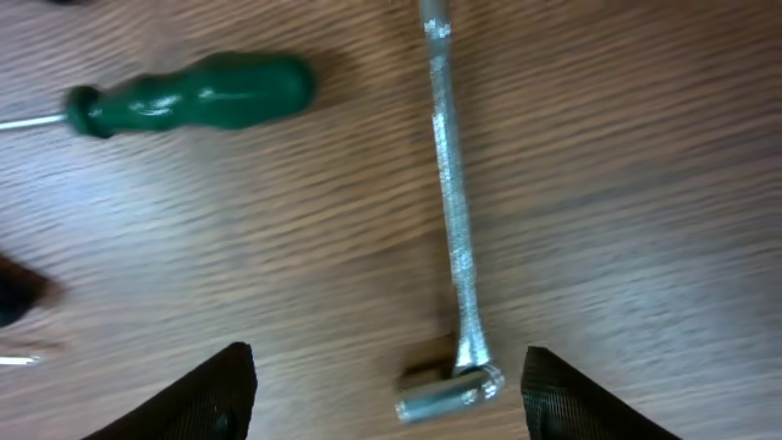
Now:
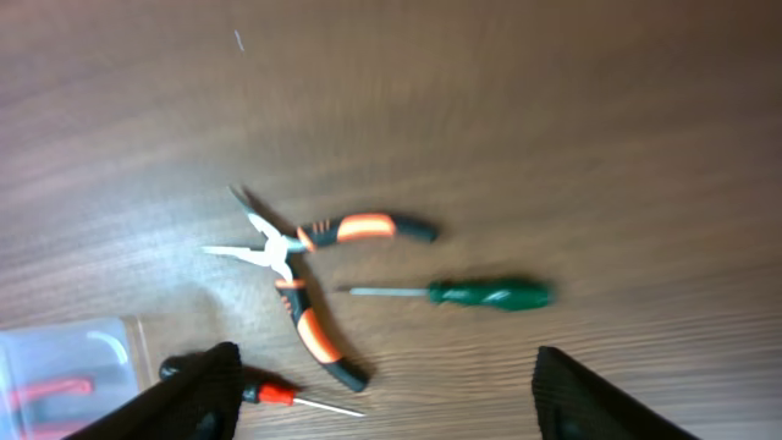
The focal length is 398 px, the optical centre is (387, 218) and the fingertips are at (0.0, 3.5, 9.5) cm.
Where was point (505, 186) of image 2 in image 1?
out of view
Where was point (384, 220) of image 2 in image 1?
out of view
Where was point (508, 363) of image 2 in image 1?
[271, 233]
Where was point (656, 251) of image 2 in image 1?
out of view
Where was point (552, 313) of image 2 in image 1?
[334, 125]
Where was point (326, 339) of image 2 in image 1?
out of view
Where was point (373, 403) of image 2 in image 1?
[60, 336]
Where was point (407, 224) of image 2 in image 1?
out of view
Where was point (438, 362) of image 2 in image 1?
[151, 249]
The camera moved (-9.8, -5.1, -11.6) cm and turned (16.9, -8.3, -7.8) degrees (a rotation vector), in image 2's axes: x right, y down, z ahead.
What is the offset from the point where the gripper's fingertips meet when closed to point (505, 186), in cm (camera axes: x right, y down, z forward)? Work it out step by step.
In image 1: out of view, so can't triangulate
Depth ≈ 25.4 cm
Right of the camera = (x − centre x) × depth / focal length = (505 − 387) × 25.4 / 398 = 7.5 cm
Down from the camera = (y − centre y) × depth / focal length = (186 − 218) × 25.4 / 398 = -2.0 cm
From the fingertips = (right, down, depth) − fingertips = (7.5, -2.0, 25.4) − (0.0, 3.5, 9.5) = (7.5, -5.5, 15.9) cm
If I closed now, would that point be between the fingertips? no
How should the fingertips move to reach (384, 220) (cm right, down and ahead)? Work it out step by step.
In image 1: out of view, so can't triangulate
Depth ≈ 25.1 cm
Right of the camera = (x − centre x) × depth / focal length = (384 − 387) × 25.1 / 398 = -0.2 cm
Down from the camera = (y − centre y) × depth / focal length = (220 − 218) × 25.1 / 398 = 0.1 cm
From the fingertips = (right, down, depth) − fingertips = (-0.2, 0.1, 25.1) − (0.0, 3.5, 9.5) = (-0.2, -3.4, 15.6) cm
If I closed now, would that point be between the fingertips? no
